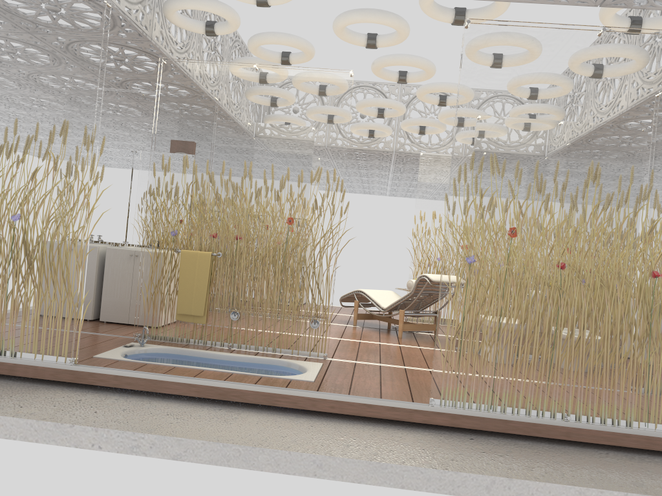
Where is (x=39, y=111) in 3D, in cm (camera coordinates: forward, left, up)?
(407, 207, 97)

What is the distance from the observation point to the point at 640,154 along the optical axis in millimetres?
3729

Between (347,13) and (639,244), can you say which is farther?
(347,13)

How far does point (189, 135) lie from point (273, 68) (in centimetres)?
99

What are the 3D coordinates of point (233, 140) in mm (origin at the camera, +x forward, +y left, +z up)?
(5226, 887, 981)

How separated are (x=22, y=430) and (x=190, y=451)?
3.30 feet

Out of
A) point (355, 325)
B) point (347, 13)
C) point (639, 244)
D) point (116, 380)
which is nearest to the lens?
point (639, 244)

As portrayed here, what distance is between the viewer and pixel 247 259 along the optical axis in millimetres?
5203

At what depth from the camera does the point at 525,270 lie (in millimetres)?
3778

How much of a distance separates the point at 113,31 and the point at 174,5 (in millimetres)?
658

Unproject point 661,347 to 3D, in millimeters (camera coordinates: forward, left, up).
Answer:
(3704, -2136, -645)

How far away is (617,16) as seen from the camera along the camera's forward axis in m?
4.61

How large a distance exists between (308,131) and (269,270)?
1308 millimetres

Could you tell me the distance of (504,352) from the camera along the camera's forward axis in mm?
3782

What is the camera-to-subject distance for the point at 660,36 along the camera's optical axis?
3.73m

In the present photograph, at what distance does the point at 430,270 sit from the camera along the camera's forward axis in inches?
346

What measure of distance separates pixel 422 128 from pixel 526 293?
5.91m

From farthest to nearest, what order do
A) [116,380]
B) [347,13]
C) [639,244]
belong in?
1. [347,13]
2. [116,380]
3. [639,244]

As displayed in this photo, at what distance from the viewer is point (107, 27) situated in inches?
162

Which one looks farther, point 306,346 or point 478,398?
point 306,346

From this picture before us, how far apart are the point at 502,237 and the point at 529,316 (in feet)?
1.81

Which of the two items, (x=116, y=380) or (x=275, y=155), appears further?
(x=275, y=155)

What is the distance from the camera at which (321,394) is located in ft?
12.8
